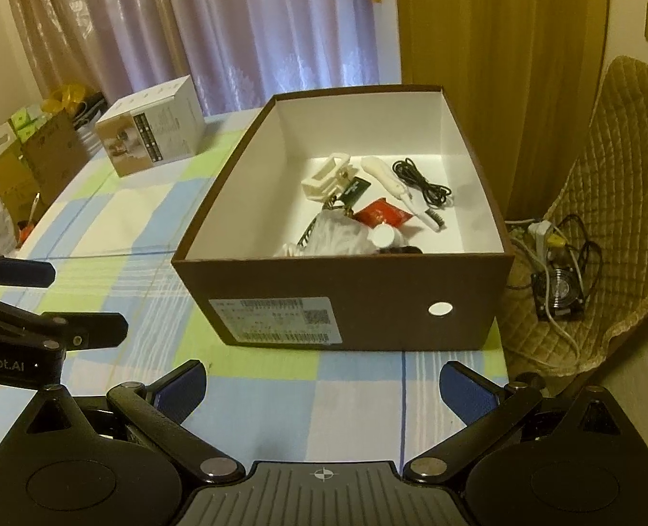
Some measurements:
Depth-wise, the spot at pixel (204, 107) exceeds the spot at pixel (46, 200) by 48 cm.
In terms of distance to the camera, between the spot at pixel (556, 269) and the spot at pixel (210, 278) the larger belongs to the spot at pixel (556, 269).
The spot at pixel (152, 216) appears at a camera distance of 52 cm.
